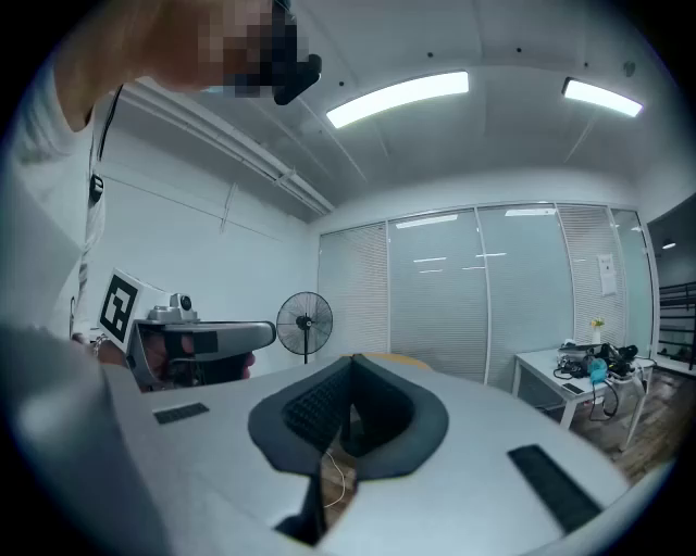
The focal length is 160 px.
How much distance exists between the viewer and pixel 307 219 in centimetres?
266.5

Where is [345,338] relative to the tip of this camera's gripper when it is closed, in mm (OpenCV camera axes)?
(-45, 756, 1981)

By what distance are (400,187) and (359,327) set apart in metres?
1.912

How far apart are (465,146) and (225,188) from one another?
3.062 metres

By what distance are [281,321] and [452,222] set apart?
2308 millimetres

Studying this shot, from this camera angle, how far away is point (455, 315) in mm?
1525

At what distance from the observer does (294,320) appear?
1.982 meters

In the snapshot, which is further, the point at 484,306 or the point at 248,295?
the point at 248,295

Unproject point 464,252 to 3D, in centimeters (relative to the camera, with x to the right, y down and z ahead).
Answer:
(123.3, -26.0, 154.4)

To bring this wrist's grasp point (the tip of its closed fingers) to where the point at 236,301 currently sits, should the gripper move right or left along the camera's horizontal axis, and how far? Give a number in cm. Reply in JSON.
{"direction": "left", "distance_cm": 120.5}

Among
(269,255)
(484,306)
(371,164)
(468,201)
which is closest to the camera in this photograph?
(484,306)

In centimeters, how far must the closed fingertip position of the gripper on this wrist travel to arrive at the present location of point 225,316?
187.2

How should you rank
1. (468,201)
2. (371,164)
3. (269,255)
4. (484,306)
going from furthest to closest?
(371,164) → (269,255) → (468,201) → (484,306)

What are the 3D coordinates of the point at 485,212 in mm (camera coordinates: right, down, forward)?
(1506, -715, 1452)

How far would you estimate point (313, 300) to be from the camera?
6.630ft

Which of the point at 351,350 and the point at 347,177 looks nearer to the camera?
the point at 351,350

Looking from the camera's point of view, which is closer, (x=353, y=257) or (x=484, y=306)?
(x=484, y=306)

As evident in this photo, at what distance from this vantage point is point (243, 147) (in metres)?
1.194

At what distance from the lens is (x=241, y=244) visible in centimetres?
168.2

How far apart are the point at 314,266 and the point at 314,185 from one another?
1.412 metres

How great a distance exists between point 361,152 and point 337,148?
37.1 cm

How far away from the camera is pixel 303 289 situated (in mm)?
2411

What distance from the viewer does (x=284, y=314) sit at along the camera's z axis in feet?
6.274

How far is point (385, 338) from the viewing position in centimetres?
184.1

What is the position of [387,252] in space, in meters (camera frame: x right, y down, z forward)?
(0.468, -0.297, 1.967)

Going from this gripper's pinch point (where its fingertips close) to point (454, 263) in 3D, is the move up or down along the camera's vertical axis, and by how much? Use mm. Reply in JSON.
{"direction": "up", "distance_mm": 197}

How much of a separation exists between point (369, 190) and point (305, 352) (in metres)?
2.386
